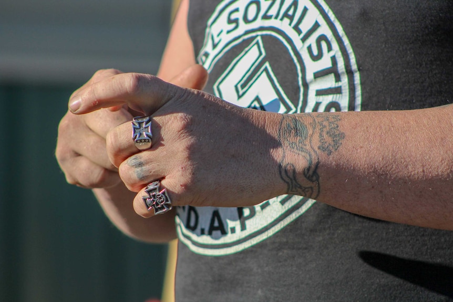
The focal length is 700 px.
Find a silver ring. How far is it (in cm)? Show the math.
Location: (142, 132)
Edge pixels: (140, 116), (143, 149)
Apparent size = √((143 - 140)² + (149 - 116)²) = 33 px
True size ≈ 2.5 cm
Depth = focal length · true size / apparent size = 700 · 2.5 / 33 = 53.0 cm
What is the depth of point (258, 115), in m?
0.539
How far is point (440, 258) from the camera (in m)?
0.582
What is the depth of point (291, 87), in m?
0.639
